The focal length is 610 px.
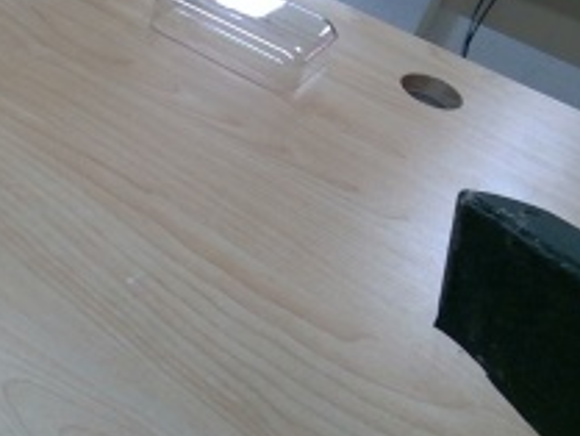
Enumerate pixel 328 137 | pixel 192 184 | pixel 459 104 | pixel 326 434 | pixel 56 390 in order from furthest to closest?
1. pixel 459 104
2. pixel 328 137
3. pixel 192 184
4. pixel 326 434
5. pixel 56 390

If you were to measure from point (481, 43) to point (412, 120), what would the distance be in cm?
114.2

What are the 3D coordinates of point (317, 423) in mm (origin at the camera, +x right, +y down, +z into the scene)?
(10, 85, 258)

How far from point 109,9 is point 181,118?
0.486 ft

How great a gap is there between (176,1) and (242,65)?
0.240 ft

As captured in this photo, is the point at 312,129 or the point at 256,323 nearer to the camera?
the point at 256,323

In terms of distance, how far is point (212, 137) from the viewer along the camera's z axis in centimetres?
37.5

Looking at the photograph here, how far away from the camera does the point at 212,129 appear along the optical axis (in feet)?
1.25

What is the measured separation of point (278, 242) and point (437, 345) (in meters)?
0.09

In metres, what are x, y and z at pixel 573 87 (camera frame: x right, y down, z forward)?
(0.596, -0.283, 1.428)

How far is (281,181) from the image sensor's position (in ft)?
1.20

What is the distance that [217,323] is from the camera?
277mm

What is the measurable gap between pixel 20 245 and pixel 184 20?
0.24 metres

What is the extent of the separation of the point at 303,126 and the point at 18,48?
0.20 m

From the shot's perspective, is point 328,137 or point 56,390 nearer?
point 56,390

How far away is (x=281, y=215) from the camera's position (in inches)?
13.51

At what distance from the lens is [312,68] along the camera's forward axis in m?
0.45

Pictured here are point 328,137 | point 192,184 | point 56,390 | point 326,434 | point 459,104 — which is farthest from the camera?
point 459,104

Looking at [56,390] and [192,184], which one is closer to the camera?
[56,390]

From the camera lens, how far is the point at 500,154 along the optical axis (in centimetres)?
45.9

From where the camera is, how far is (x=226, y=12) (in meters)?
0.45

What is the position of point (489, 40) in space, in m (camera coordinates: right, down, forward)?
(0.453, -0.415, 1.503)

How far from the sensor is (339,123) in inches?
16.91
